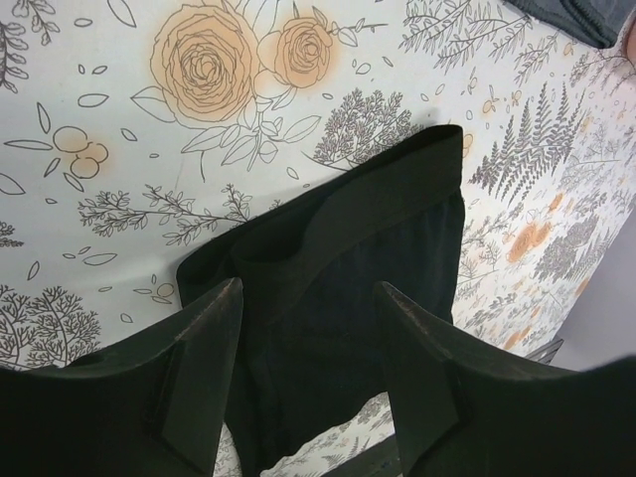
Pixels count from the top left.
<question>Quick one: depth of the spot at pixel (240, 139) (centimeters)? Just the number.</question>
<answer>15.7</answer>
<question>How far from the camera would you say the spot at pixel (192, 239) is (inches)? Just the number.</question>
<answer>6.5</answer>
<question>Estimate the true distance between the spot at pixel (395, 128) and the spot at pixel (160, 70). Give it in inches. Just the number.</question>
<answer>4.8</answer>
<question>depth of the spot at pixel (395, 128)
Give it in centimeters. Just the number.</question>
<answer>20.6</answer>
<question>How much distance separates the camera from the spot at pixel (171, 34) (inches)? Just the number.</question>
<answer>4.9</answer>
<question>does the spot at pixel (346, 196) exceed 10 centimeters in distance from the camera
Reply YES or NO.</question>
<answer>YES.</answer>
